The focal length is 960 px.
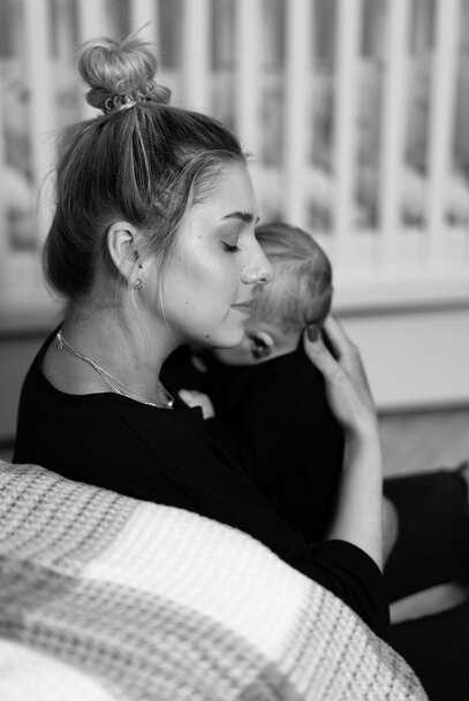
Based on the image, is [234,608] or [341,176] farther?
[341,176]

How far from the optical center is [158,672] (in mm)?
803

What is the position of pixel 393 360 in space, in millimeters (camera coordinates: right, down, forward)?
(442, 29, 2660)

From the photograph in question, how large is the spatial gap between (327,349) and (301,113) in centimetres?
108

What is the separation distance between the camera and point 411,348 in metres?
2.66

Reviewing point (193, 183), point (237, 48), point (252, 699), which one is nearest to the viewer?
point (252, 699)

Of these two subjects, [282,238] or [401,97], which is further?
[401,97]

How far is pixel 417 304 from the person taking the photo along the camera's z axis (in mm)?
2585

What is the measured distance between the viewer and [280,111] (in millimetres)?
2916

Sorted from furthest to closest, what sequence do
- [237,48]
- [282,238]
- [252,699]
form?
[237,48] → [282,238] → [252,699]

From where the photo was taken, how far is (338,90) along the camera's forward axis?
2.48 meters

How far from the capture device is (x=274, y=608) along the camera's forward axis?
0.91m

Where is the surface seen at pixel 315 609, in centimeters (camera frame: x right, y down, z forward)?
(8, 26, 95)

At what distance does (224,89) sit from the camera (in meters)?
2.94

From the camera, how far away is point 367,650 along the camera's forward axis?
1.00 meters

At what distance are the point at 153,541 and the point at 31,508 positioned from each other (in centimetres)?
14

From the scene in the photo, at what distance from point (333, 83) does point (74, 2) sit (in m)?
0.79

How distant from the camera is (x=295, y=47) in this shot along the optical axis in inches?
94.8

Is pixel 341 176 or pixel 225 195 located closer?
pixel 225 195

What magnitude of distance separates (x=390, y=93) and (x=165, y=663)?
77.4 inches

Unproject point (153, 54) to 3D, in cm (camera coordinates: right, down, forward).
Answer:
(-11, -40, 130)

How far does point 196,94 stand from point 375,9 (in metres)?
1.13

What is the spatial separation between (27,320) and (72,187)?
1196mm
